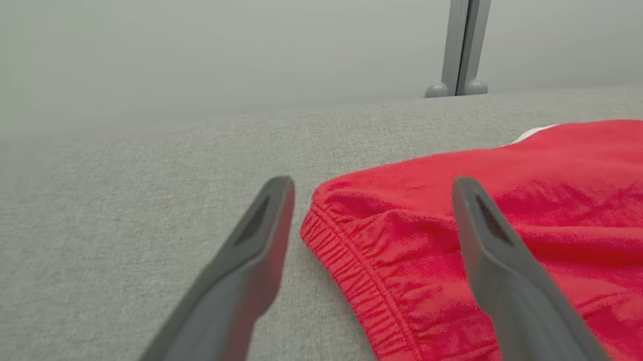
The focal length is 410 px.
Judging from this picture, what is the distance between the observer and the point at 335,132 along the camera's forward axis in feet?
1.102

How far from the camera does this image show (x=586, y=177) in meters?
0.199

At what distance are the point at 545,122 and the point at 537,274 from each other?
292 mm

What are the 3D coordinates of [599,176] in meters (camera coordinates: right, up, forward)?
(0.146, 0.002, 0.199)

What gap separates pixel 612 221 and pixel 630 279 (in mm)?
32

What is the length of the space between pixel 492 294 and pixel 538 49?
0.694 meters

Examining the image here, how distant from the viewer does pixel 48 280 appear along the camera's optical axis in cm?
23.6

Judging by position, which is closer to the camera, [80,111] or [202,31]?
[202,31]

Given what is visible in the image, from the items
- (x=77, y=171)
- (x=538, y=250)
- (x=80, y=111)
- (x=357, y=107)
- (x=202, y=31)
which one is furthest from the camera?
(x=80, y=111)

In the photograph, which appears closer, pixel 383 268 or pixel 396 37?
pixel 383 268

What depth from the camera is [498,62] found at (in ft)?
2.141

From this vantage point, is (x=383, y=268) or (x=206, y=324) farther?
(x=383, y=268)

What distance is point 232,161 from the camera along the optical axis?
312 millimetres

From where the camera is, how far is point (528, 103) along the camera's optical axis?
1.169 feet

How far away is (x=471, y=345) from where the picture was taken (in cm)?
16.1

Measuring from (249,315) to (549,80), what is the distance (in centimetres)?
75.3

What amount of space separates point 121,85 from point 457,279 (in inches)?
24.45

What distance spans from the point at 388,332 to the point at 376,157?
0.483ft

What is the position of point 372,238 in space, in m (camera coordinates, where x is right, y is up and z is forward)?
(0.025, -0.028, 0.198)

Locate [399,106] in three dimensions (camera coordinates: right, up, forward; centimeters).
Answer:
(7.2, 6.9, 37.4)

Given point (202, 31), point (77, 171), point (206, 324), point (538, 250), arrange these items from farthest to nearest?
1. point (202, 31)
2. point (77, 171)
3. point (538, 250)
4. point (206, 324)

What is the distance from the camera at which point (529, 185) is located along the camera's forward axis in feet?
0.662

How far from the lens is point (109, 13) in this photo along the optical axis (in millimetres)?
588
